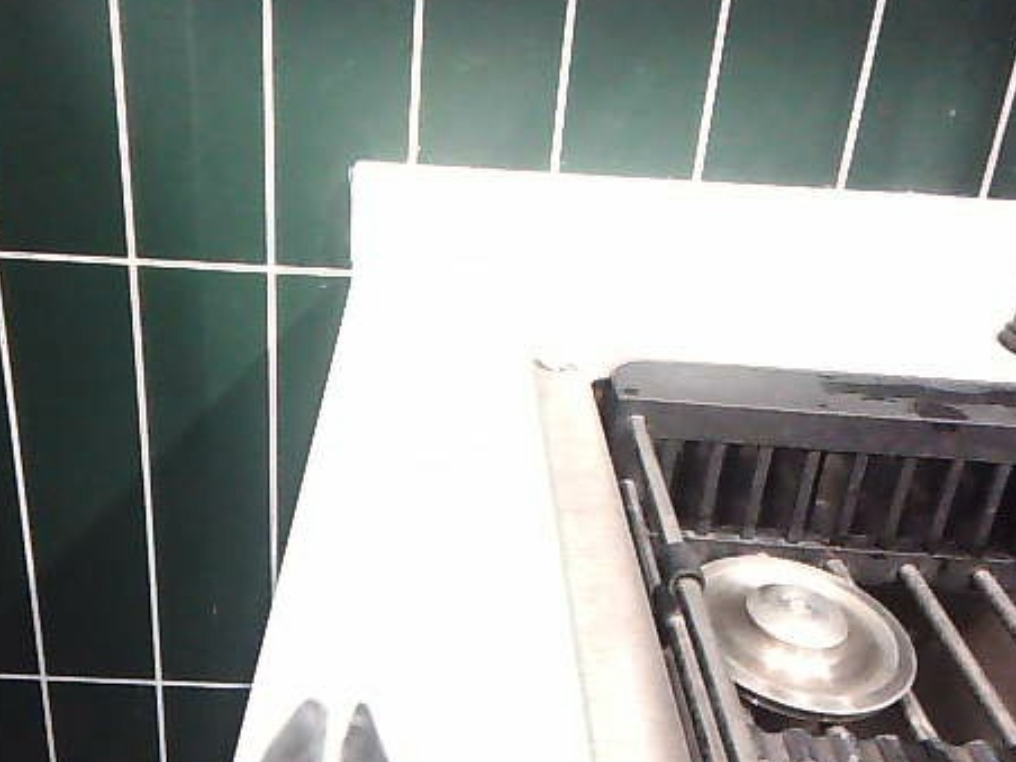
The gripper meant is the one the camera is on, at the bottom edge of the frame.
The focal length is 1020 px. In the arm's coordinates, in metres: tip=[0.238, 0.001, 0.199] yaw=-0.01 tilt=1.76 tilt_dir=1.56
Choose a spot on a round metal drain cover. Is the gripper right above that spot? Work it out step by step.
Round metal drain cover: at (803, 626)
Where the gripper would land: below the picture
Gap right in the picture ≈ 0.152 m
Gap up in the picture ≈ 0.250 m
Picture right, in the arm's axes = (cos(yaw), sin(yaw)) = (cos(-0.01), sin(-0.01)) = (1.000, -0.010)
Picture up, in the arm's axes = (-sin(yaw), cos(yaw)) = (0.010, 1.000)
Move = gap right × picture right + gap up × picture up = 0.152 × (1.000, -0.010) + 0.250 × (0.010, 1.000) = (0.154, 0.248) m
Target = tip + move = (0.238, 0.001) + (0.154, 0.248) = (0.392, 0.249) m
Length of the move = √(0.154² + 0.248²) = 0.292 m
Lined up (within 0.02 m)? 0.292 ≥ 0.02, so no
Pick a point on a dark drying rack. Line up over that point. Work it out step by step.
Dark drying rack: at (911, 709)
Where the gripper would land: below the picture
Gap right in the picture ≈ 0.185 m
Gap up in the picture ≈ 0.227 m
Picture right, in the arm's axes = (cos(yaw), sin(yaw)) = (cos(-0.01), sin(-0.01)) = (1.000, -0.010)
Picture up, in the arm's axes = (-sin(yaw), cos(yaw)) = (0.010, 1.000)
Move = gap right × picture right + gap up × picture up = 0.185 × (1.000, -0.010) + 0.227 × (0.010, 1.000) = (0.187, 0.225) m
Target = tip + move = (0.238, 0.001) + (0.187, 0.225) = (0.425, 0.226) m
Length of the move = √(0.187² + 0.225²) = 0.293 m
Lined up to begin with (within 0.02 m)? 0.293 ≥ 0.02, so no
